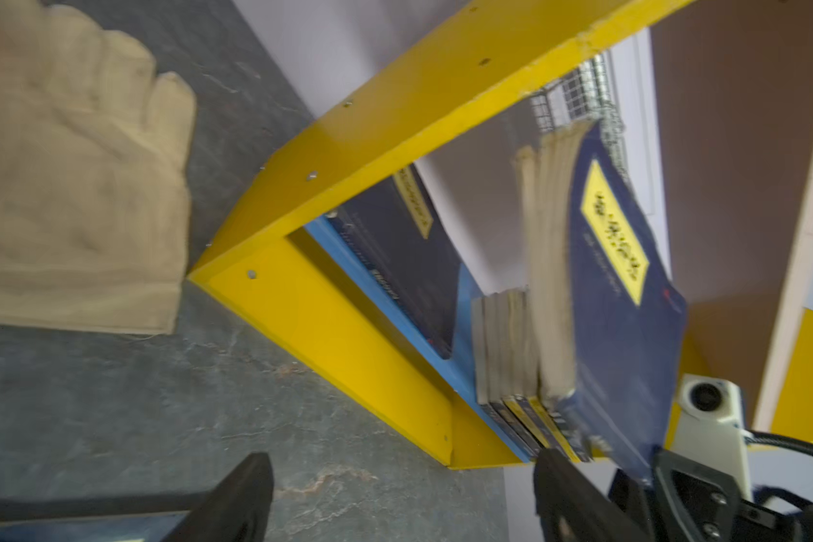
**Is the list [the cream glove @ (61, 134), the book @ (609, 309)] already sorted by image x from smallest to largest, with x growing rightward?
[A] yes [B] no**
A

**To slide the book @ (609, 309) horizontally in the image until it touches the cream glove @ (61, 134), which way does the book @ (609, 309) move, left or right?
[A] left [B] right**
A

